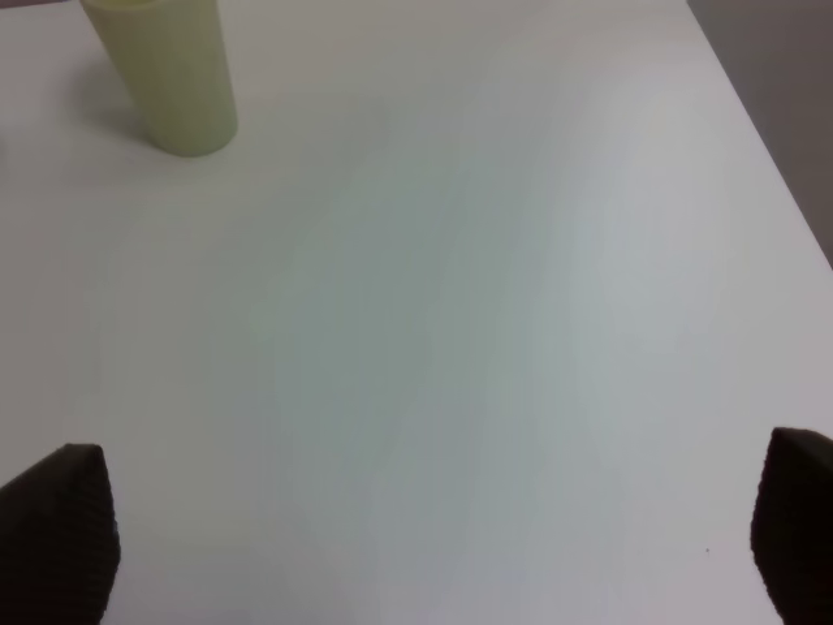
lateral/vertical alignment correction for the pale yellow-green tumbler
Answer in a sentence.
The move is 5.0 inches to the left and 1.6 inches up.
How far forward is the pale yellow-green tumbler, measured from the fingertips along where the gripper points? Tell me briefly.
Estimated 13.7 inches.
